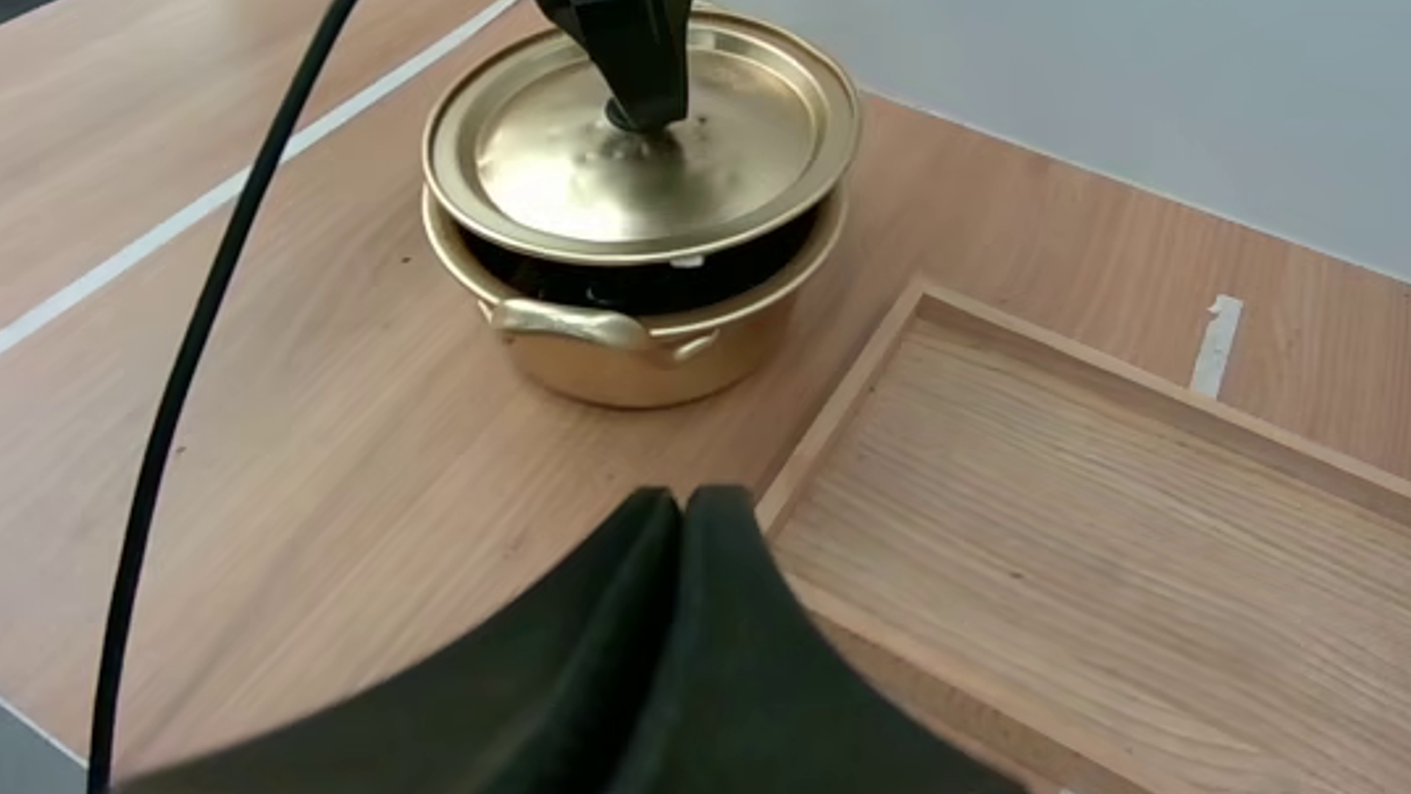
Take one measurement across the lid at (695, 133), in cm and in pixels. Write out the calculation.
True size: about 16.6 cm
Edges: (426, 175), (857, 108)
Size in pixels = sqrt((857 - 426)^2 + (175 - 108)^2) = 436 px
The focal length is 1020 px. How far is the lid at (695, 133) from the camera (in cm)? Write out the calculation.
Depth = focal length * true size / size in pixels = 1020 * 16.6 / 436 = 38.8 cm
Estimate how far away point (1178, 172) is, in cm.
52.2
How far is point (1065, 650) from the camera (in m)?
0.34
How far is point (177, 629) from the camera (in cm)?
33.3
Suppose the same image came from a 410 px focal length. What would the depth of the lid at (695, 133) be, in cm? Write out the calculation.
Depth = focal length * true size / size in pixels = 410 * 16.6 / 436 = 15.6 cm
